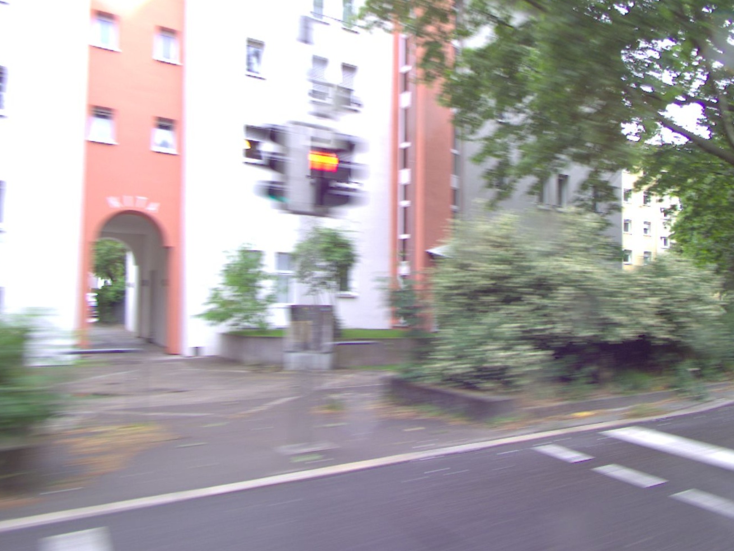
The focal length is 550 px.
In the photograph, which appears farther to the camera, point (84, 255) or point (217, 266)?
point (84, 255)

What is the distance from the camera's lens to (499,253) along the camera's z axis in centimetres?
747

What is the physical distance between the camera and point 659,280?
25.8 feet

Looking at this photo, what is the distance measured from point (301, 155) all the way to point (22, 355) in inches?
119

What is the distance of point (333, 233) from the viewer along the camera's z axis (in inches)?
535

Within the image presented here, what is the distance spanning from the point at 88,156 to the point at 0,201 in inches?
123

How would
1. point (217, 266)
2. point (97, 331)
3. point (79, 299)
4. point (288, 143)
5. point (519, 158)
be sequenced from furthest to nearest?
point (97, 331)
point (79, 299)
point (217, 266)
point (519, 158)
point (288, 143)

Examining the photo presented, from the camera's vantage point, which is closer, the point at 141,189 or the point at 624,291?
the point at 624,291

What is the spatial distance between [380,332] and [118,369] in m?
6.38

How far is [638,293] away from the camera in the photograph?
26.9 ft

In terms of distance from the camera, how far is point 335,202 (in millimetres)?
5577

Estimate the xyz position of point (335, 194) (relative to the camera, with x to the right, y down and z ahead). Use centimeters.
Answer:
(-32, -77, 544)

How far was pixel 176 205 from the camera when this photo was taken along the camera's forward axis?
55.8ft

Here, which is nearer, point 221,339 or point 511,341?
point 511,341

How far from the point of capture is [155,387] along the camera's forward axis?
10.4m

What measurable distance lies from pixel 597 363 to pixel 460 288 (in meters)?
2.13

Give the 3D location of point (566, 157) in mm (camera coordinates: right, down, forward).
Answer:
(3311, -1892, 9205)

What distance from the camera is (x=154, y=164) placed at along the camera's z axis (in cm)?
1677

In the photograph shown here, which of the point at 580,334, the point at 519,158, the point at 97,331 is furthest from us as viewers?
the point at 97,331

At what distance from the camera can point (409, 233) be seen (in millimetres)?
18666

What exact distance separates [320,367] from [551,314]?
124 inches

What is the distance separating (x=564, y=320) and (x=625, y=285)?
1.35 m

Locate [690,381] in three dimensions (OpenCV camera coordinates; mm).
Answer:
(4582, 1435, 7770)
